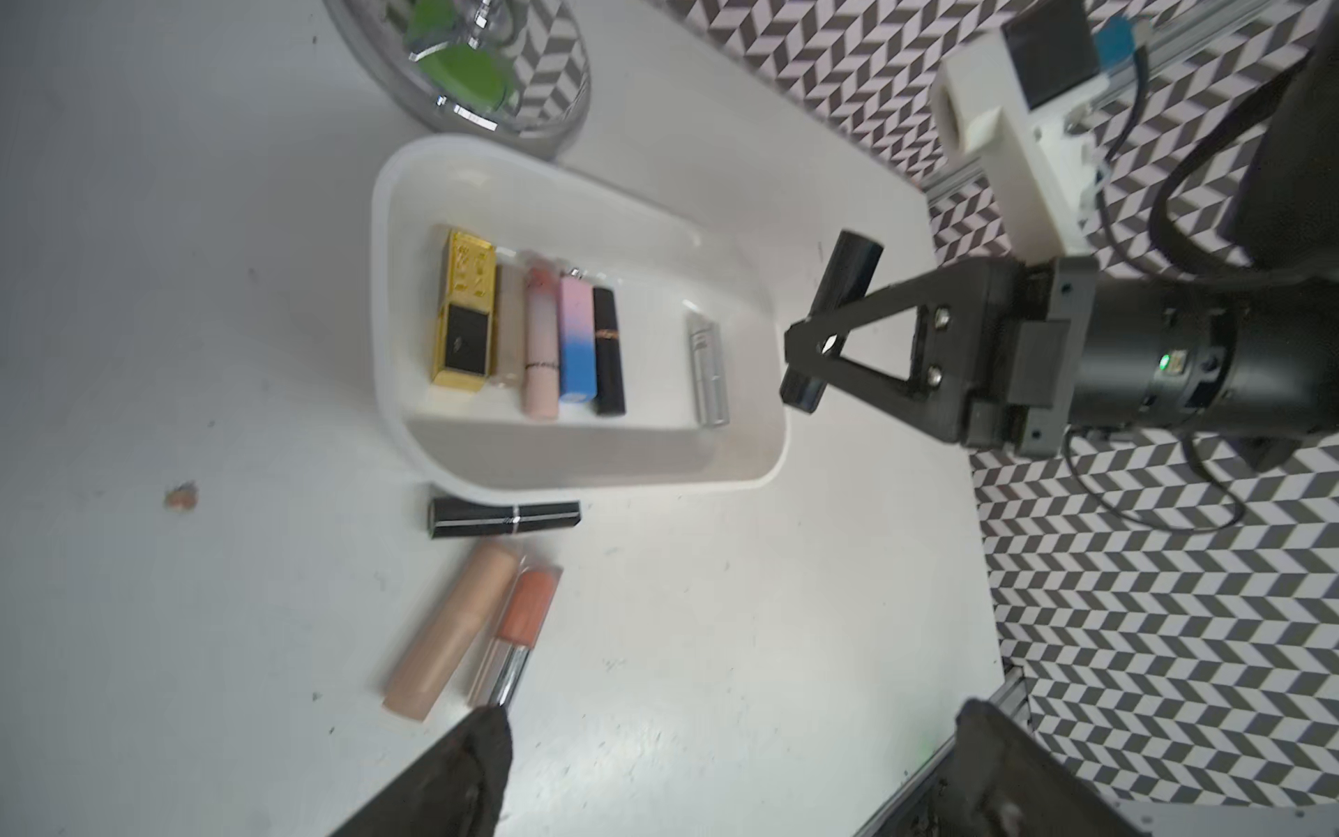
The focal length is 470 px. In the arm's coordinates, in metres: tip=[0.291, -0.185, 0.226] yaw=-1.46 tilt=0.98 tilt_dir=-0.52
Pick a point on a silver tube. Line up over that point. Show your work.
Silver tube: pixel (708, 376)
Going straight down, the gripper lands at: (456, 636)
Error right in the image ≈ 0.160 m
Error up in the image ≈ 0.175 m
Image right, in the arm's axes = (cos(yaw), sin(yaw)) = (cos(-1.46), sin(-1.46)) = (0.111, -0.994)
Image up, in the arm's axes = (-sin(yaw), cos(yaw)) = (0.994, 0.111)
Move = error right * image right + error up * image up = 0.160 * (0.111, -0.994) + 0.175 * (0.994, 0.111) = (0.192, -0.140) m
Target = tip + move = (0.291, -0.185) + (0.192, -0.140) = (0.483, -0.325) m
Length of the move = sqrt(0.192^2 + (-0.140)^2) = 0.238 m
Already lined up (within 0.02 m)? 0.238 >= 0.02, so no
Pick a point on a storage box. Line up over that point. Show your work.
Storage box: pixel (383, 238)
Going straight down, the gripper lands at: (456, 636)
Error right in the image ≈ -0.062 m
Error up in the image ≈ 0.163 m
Image right, in the arm's axes = (cos(yaw), sin(yaw)) = (cos(-1.46), sin(-1.46)) = (0.111, -0.994)
Image up, in the arm's axes = (-sin(yaw), cos(yaw)) = (0.994, 0.111)
Move = error right * image right + error up * image up = -0.062 * (0.111, -0.994) + 0.163 * (0.994, 0.111) = (0.155, 0.080) m
Target = tip + move = (0.291, -0.185) + (0.155, 0.080) = (0.446, -0.105) m
Length of the move = sqrt(0.155^2 + 0.080^2) = 0.174 m
Already lined up (within 0.02 m)? 0.174 >= 0.02, so no
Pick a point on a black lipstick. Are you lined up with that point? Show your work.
Black lipstick: pixel (853, 266)
Going straight down, the gripper lands at: (456, 636)
Error right in the image ≈ 0.096 m
Error up in the image ≈ 0.149 m
Image right, in the arm's axes = (cos(yaw), sin(yaw)) = (cos(-1.46), sin(-1.46)) = (0.111, -0.994)
Image up, in the arm's axes = (-sin(yaw), cos(yaw)) = (0.994, 0.111)
Move = error right * image right + error up * image up = 0.096 * (0.111, -0.994) + 0.149 * (0.994, 0.111) = (0.159, -0.079) m
Target = tip + move = (0.291, -0.185) + (0.159, -0.079) = (0.450, -0.264) m
Length of the move = sqrt(0.159^2 + (-0.079)^2) = 0.178 m
Lined up (within 0.02 m)? 0.178 >= 0.02, so no
